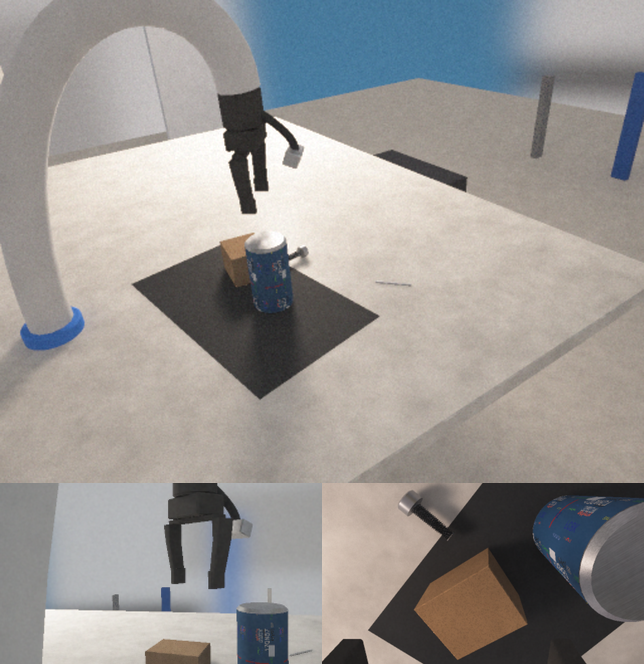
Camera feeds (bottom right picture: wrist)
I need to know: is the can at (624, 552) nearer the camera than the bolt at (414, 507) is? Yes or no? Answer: yes
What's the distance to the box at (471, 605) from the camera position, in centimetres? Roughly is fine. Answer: 18
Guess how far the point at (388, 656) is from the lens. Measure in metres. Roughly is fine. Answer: 0.28
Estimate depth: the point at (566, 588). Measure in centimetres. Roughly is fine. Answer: 24
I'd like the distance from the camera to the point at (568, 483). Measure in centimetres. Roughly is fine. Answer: 20
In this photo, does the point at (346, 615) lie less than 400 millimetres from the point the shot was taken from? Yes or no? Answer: yes
